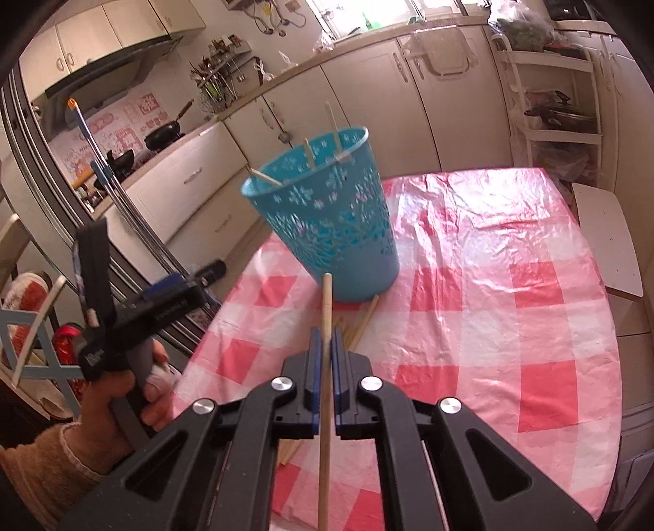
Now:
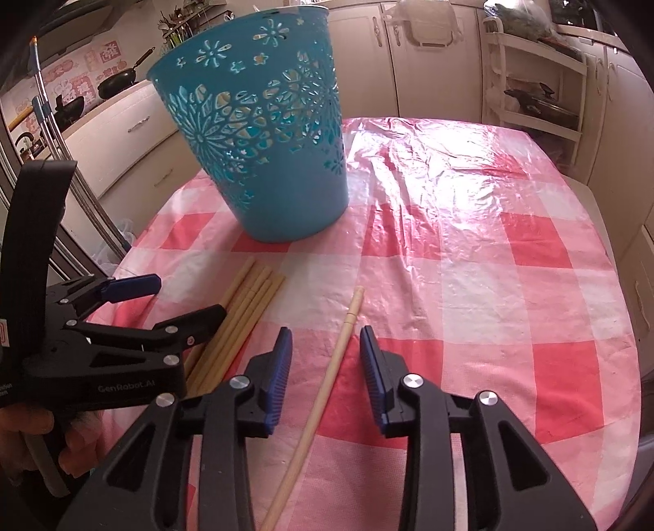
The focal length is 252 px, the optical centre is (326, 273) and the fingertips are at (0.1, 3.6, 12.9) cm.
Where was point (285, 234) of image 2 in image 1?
[356, 296]
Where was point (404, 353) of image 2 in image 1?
[434, 375]
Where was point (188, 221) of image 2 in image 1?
[274, 282]
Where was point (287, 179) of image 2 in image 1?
[357, 266]
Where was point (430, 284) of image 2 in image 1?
[453, 329]
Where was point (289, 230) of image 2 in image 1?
[359, 294]
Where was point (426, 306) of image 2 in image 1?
[450, 344]
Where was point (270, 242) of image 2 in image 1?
[346, 303]
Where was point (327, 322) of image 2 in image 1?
[388, 358]
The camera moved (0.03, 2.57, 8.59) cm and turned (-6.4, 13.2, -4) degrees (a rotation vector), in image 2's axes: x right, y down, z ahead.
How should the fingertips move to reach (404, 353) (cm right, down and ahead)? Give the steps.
In image 1: (434, 375)
Lens distortion: too large to triangulate
Estimated depth ≈ 11.9 cm
Right of the camera ≈ 4.0 cm
Down from the camera ≈ 4.0 cm
From the fingertips = (right, down, depth) - fingertips = (4.0, 4.0, 11.9) - (0.1, 3.6, 12.9) = (3.9, 0.4, -1.0) cm
Between the fingers? maybe
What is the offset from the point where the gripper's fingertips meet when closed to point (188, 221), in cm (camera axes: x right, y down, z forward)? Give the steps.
In image 1: (274, 282)
Lens distortion: too large to triangulate
Estimated depth ≈ 25.0 cm
Right of the camera ≈ -15.6 cm
Down from the camera ≈ -5.9 cm
From the fingertips = (right, down, depth) - fingertips = (-15.6, -5.9, 25.0) - (0.1, 3.6, 12.9) = (-15.7, -9.5, 12.1) cm
Between the fingers? no
